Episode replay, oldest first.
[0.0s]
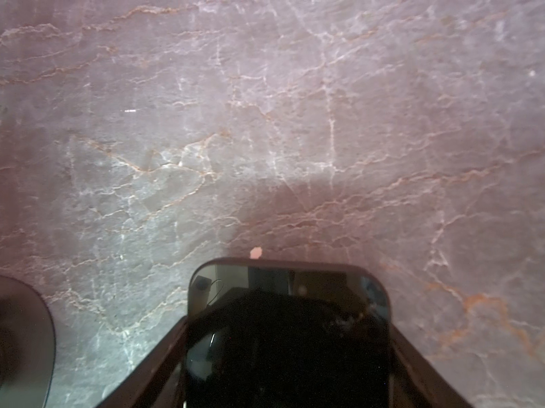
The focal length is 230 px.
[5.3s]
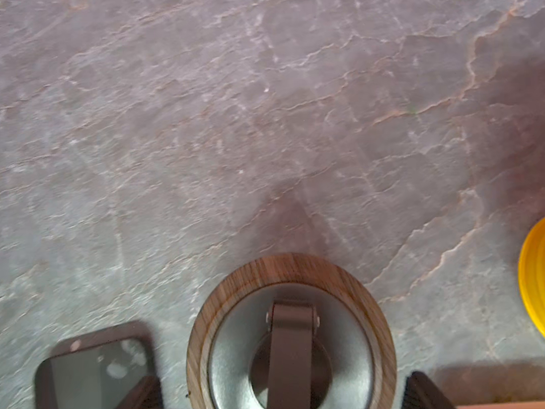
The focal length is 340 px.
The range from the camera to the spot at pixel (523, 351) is 20.0cm.
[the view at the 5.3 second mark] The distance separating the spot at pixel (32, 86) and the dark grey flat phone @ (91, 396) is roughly 21.8cm.
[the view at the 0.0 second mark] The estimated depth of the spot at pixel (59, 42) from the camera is 13.5cm.
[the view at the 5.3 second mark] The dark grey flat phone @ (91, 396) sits 20.3cm from the camera.
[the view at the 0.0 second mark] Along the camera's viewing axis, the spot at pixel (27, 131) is 13.0cm out.
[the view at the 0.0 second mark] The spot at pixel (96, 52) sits 13.1cm from the camera.
